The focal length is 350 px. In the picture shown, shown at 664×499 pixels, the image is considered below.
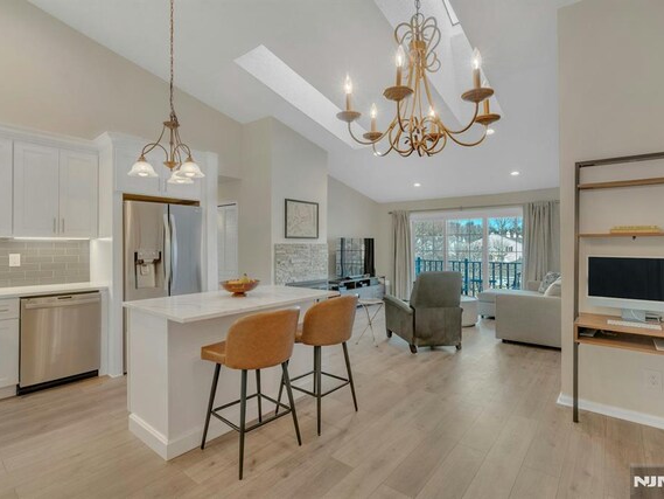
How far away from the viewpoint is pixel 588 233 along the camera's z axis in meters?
2.70

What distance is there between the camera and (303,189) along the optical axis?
18.2 ft

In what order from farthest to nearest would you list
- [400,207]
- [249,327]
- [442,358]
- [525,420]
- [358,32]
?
[400,207]
[442,358]
[358,32]
[525,420]
[249,327]

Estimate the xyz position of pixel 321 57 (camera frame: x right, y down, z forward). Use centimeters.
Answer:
(-11, -202, 370)

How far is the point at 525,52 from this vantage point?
3.24 metres

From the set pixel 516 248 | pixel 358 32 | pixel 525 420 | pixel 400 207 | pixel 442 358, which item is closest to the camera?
pixel 525 420

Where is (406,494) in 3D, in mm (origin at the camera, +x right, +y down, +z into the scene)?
(380, 1249, 1788)

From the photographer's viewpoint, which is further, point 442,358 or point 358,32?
point 442,358

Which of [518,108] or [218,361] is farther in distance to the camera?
[518,108]

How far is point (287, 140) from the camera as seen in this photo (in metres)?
5.22

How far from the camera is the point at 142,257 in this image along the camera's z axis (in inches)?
143

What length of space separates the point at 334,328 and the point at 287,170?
3.37 metres

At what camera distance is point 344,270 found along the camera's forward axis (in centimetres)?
716

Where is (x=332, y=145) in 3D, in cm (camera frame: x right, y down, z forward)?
(0, -170, 575)

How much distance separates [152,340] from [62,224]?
6.77ft

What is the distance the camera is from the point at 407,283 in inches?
315

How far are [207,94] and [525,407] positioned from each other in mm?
4882

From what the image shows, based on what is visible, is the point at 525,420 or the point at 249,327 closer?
the point at 249,327

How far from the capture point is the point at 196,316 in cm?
196

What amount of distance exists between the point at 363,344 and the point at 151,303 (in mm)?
2814

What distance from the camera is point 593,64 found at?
266 centimetres

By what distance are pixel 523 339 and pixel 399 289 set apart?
3.80 meters

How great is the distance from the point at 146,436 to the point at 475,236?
6.76m
